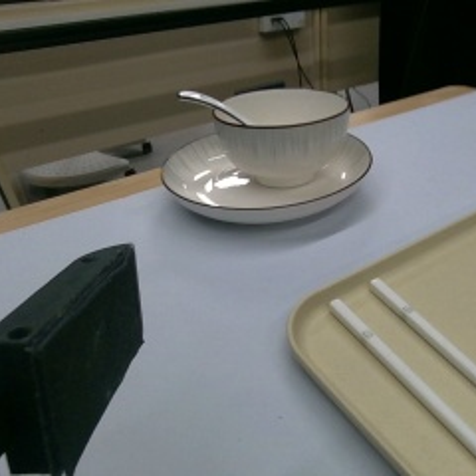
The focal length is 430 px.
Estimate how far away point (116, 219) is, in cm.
36.5
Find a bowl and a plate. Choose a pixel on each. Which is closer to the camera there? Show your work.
Bowl: pixel (278, 149), depth ≈ 32.4 cm
Plate: pixel (217, 193), depth ≈ 37.6 cm
Depths: 32.4 < 37.6
Closer: bowl
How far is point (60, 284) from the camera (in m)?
0.074
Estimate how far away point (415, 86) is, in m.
1.367
